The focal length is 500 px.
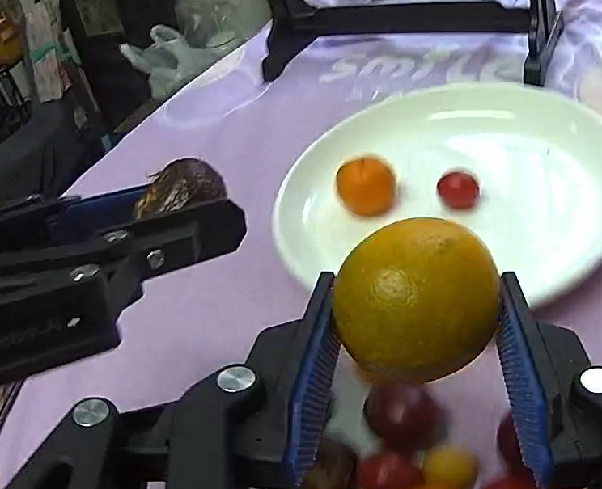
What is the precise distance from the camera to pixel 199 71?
1277mm

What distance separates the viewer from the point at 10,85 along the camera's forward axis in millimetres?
3057

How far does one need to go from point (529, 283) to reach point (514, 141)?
0.15 metres

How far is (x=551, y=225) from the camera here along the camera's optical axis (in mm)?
304

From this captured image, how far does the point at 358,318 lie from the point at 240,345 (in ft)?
0.79

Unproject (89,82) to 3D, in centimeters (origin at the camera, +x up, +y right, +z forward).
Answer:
(64.2, -95.0, 194.9)

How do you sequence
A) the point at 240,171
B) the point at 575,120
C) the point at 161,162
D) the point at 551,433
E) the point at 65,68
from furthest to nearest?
the point at 65,68 → the point at 161,162 → the point at 240,171 → the point at 575,120 → the point at 551,433

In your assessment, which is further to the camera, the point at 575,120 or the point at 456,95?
the point at 456,95

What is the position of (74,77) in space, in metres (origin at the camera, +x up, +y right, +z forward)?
(0.630, -0.975, 1.846)

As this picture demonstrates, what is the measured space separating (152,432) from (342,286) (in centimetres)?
5.4

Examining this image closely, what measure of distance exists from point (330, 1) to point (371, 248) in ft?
2.35

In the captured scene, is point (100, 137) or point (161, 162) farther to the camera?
point (100, 137)

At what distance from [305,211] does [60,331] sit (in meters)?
0.29

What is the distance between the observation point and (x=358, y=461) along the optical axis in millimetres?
239

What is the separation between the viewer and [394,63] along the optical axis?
538mm

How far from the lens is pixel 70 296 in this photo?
0.10 metres

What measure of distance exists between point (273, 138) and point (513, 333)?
0.43 m

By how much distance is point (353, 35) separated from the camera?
24.69 inches

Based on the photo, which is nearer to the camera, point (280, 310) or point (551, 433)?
point (551, 433)

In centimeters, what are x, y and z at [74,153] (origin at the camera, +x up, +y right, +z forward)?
(33.7, -97.4, 193.6)

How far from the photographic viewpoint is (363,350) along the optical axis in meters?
0.11

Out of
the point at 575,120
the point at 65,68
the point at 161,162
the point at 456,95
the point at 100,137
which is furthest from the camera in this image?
the point at 100,137

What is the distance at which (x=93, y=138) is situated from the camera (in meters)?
1.98
